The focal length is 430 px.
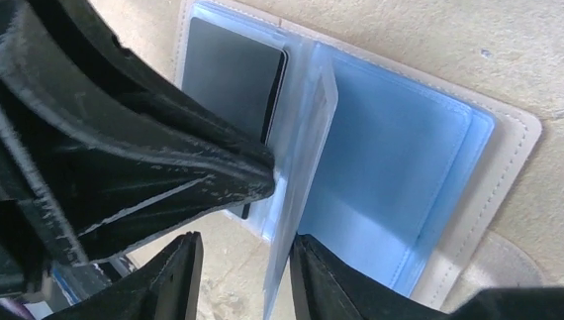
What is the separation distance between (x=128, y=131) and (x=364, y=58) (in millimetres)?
91

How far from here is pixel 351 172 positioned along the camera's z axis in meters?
0.174

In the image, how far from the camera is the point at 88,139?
10.8cm

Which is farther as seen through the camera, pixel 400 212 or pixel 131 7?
pixel 131 7

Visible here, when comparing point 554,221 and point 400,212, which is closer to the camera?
point 554,221

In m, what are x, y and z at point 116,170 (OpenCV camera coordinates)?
(-0.055, 0.004, 0.139)

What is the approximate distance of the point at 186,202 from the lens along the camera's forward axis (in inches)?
6.54

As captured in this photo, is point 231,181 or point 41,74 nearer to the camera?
point 41,74

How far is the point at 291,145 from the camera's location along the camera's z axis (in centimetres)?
18.1

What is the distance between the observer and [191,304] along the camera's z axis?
0.120 metres

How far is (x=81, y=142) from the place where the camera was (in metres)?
0.118

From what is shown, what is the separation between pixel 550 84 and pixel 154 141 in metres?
0.119

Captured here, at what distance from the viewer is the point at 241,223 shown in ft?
0.732

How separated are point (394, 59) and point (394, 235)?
0.066 m

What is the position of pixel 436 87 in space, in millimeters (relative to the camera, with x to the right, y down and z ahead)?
(53, -25, 150)

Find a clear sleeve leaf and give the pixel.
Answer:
(314, 142)

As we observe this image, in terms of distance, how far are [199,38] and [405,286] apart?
14.4cm

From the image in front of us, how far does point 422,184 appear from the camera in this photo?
15.9 cm
